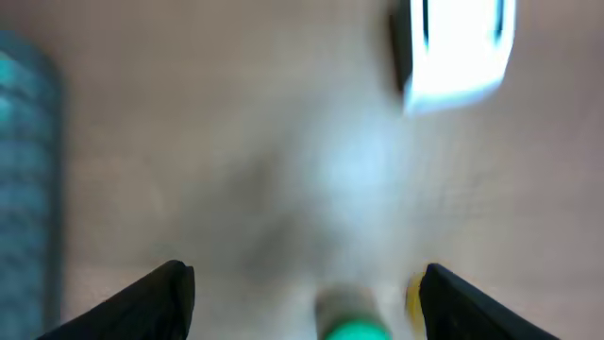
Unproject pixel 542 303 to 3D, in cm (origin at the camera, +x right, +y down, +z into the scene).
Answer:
(25.8, 14.3, 32.6)

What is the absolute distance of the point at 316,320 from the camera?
328 millimetres

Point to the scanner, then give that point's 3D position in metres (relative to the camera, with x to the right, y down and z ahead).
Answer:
(457, 47), at (0.134, -0.106, 0.263)

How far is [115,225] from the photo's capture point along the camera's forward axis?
330 millimetres

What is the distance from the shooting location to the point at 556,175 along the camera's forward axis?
327 mm

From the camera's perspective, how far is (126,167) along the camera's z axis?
0.331m

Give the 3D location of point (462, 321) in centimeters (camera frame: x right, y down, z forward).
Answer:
(3.8, 3.5, 7.1)

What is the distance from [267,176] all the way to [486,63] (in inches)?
9.15

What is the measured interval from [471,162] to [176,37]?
347mm

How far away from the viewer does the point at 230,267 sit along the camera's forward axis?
32.9cm

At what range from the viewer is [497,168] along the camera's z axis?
328mm

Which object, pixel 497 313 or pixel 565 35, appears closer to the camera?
pixel 497 313

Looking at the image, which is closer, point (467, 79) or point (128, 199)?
point (467, 79)

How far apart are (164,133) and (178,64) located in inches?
3.02

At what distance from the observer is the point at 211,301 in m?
0.328

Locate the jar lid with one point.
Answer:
(354, 331)

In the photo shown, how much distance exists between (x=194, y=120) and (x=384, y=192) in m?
0.218

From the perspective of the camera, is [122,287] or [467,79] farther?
[122,287]

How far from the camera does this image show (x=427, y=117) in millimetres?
329
